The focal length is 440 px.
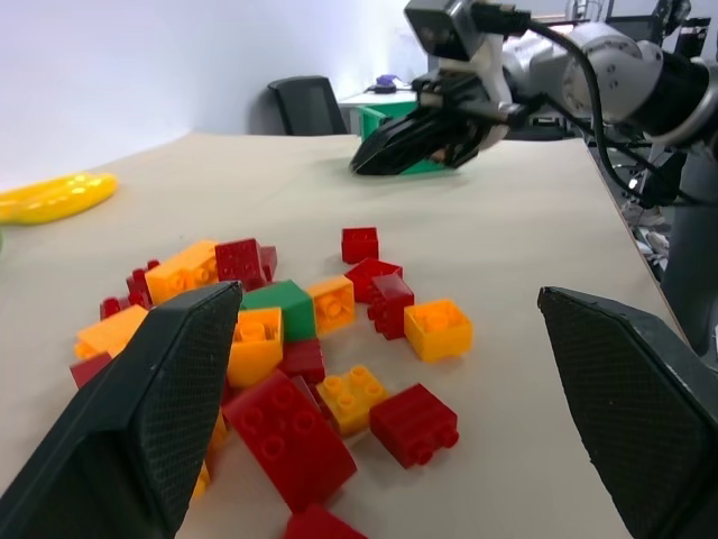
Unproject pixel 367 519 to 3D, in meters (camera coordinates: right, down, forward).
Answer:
(0.004, 0.101, 0.178)

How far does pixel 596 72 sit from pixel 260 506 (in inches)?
13.67

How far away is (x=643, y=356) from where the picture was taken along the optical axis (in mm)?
68

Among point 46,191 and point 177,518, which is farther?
point 46,191

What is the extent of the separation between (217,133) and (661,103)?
87.7cm

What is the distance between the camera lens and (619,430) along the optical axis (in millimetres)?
72

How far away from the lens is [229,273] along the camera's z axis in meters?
0.311

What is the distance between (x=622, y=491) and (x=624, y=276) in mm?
314

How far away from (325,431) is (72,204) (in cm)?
51.1

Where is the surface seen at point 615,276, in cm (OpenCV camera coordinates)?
(19.8, 0.4, 33.8)

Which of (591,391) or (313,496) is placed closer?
(591,391)

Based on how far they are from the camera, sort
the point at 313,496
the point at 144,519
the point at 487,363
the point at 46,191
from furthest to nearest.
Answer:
the point at 46,191 → the point at 487,363 → the point at 313,496 → the point at 144,519

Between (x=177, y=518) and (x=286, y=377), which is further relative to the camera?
(x=286, y=377)

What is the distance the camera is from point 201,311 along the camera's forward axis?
3.06 inches

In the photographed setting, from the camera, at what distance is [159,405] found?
0.205ft

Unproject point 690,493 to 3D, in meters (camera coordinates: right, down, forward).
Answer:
(0.045, 0.030, 0.059)

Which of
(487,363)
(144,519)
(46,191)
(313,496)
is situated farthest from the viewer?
(46,191)

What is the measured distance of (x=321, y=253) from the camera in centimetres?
39.7

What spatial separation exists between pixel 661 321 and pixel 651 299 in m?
0.283

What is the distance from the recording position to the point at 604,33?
0.316m

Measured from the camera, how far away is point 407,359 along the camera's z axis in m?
0.263

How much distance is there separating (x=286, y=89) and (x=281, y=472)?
3.939 ft

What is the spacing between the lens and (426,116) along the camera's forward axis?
340 mm
